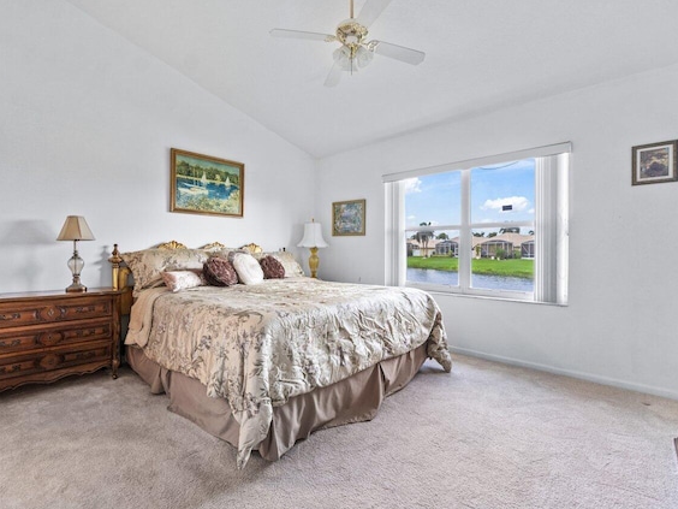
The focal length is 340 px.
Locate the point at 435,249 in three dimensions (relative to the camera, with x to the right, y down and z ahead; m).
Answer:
(1.13, -0.06, 4.06)

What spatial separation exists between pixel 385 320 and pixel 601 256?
1.91 metres

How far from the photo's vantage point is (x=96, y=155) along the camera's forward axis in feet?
10.5

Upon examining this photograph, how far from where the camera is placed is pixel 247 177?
438 centimetres

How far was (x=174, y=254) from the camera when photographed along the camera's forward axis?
333cm

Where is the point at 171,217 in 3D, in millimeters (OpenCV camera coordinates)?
(-1835, -406, 3708)

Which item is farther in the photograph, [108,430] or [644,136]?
[644,136]

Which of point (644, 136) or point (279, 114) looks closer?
point (644, 136)

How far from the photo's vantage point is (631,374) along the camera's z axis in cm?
277

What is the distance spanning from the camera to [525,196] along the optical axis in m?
3.39

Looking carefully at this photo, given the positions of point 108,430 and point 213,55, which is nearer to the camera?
point 108,430

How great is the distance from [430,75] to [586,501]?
3.08 m

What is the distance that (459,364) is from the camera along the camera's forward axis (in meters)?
3.36

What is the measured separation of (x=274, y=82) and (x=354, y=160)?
152 centimetres

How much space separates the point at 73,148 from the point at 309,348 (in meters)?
2.91

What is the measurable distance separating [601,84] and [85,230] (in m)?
4.47

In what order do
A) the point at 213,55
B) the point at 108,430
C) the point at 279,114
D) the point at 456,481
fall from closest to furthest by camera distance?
the point at 456,481 → the point at 108,430 → the point at 213,55 → the point at 279,114

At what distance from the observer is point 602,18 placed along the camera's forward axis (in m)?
2.27

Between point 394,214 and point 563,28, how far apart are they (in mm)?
2372

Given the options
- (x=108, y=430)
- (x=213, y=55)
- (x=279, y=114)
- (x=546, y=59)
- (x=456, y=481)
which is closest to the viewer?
(x=456, y=481)

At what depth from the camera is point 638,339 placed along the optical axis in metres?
2.73

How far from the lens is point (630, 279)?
2.76 m

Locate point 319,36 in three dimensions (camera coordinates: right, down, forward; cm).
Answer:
(-13, -135, 212)
